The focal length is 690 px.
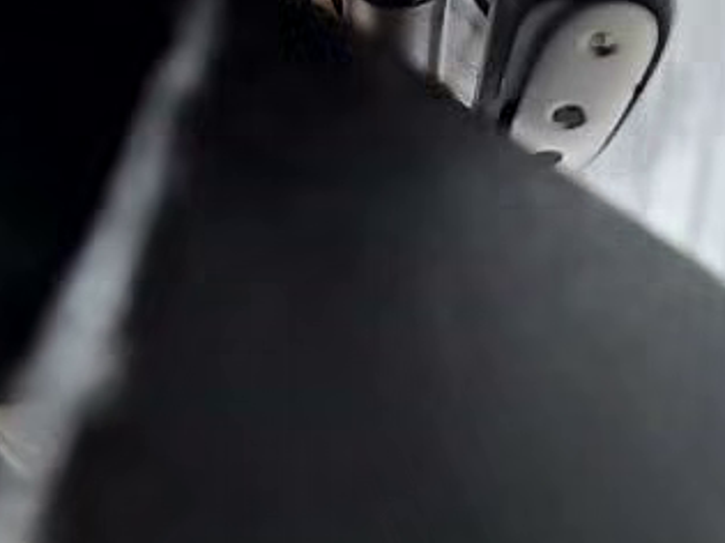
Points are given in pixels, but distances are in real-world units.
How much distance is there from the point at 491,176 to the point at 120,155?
0.152ft

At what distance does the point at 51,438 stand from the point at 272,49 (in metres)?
0.046

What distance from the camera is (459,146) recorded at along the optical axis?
8.6 centimetres

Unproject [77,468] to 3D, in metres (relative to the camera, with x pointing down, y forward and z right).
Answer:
(0.013, 0.043, -0.018)

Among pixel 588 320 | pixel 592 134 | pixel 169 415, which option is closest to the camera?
pixel 169 415

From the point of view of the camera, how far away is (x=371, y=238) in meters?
0.074

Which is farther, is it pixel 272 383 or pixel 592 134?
pixel 592 134

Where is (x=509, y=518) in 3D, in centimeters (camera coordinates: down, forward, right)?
(2.1, 5.9, 1.2)

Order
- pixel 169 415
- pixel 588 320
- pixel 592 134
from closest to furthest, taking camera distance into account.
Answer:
pixel 169 415
pixel 588 320
pixel 592 134

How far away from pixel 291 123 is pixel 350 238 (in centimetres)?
1.4

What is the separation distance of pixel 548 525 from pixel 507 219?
3.9 centimetres

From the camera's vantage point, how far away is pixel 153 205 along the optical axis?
0.202ft

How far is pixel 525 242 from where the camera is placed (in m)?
0.086

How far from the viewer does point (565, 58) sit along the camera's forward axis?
8.6 cm

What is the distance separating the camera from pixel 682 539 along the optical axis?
0.066 metres

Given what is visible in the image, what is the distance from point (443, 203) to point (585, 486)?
0.034m

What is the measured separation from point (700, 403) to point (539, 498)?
0.129 feet

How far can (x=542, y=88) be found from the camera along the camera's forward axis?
9.1cm

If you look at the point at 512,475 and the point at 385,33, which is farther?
the point at 385,33

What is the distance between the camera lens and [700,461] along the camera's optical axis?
0.081 meters

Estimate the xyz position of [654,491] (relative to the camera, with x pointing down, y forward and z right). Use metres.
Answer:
(0.022, 0.071, 0.029)

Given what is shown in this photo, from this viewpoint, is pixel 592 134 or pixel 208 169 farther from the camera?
pixel 592 134

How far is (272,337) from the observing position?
0.209 ft
